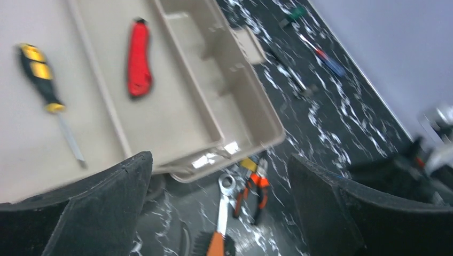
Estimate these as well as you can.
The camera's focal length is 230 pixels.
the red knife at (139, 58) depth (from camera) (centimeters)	36
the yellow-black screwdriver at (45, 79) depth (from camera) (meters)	0.25
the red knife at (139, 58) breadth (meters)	0.03
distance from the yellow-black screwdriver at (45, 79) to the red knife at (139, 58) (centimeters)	14
